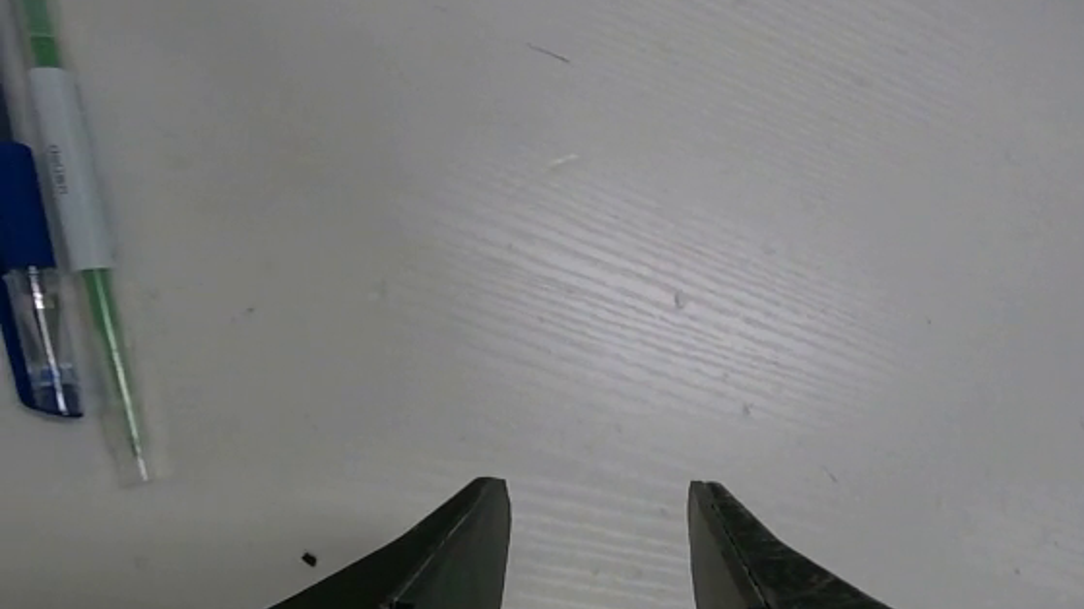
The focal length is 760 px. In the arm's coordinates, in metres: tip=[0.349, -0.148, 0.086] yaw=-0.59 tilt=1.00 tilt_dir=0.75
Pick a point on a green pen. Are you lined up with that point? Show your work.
Green pen: at (53, 86)
Where the gripper would land if it went straight down: (520, 485)
Gap right in the image: about -0.116 m
Gap up in the image: about 0.098 m
Image right, in the arm's axes = (cos(yaw), sin(yaw)) = (cos(-0.59), sin(-0.59)) = (0.831, -0.556)
Image up, in the arm's axes = (-sin(yaw), cos(yaw)) = (0.556, 0.831)
Move = gap right * image right + gap up * image up = -0.116 * (0.831, -0.556) + 0.098 * (0.556, 0.831) = (-0.042, 0.146) m
Target = tip + move = (0.349, -0.148) + (-0.042, 0.146) = (0.307, -0.002) m
Distance to move = sqrt((-0.042)^2 + 0.146^2) = 0.152 m
Lined up (within 0.02 m)? 0.152 >= 0.02, so no
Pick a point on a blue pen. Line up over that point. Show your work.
Blue pen: at (31, 309)
Where the gripper would land if it went straight down: (520, 485)
Gap right in the image: about -0.120 m
Gap up in the image: about 0.044 m
Image right, in the arm's axes = (cos(yaw), sin(yaw)) = (cos(-0.59), sin(-0.59)) = (0.831, -0.556)
Image up, in the arm's axes = (-sin(yaw), cos(yaw)) = (0.556, 0.831)
Move = gap right * image right + gap up * image up = -0.120 * (0.831, -0.556) + 0.044 * (0.556, 0.831) = (-0.075, 0.103) m
Target = tip + move = (0.349, -0.148) + (-0.075, 0.103) = (0.274, -0.045) m
Distance to move = sqrt((-0.075)^2 + 0.103^2) = 0.127 m
Lined up to begin with (within 0.02 m)? 0.127 >= 0.02, so no
